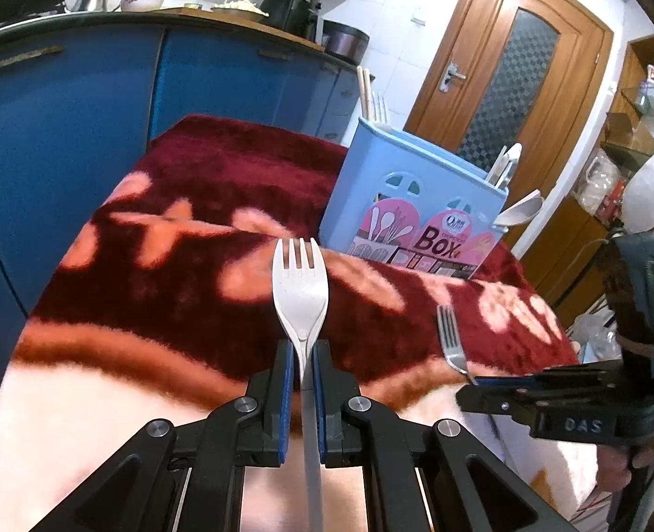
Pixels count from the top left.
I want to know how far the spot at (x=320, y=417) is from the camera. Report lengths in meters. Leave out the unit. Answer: 0.076
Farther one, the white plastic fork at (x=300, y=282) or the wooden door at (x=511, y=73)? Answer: wooden door
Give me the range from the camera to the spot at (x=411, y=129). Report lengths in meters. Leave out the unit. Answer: 1.370
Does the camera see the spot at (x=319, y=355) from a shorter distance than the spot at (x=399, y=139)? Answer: yes
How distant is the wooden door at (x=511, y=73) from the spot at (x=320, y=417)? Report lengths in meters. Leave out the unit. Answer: 1.669
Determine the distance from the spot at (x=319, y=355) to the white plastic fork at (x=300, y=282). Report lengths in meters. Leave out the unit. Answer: 0.039
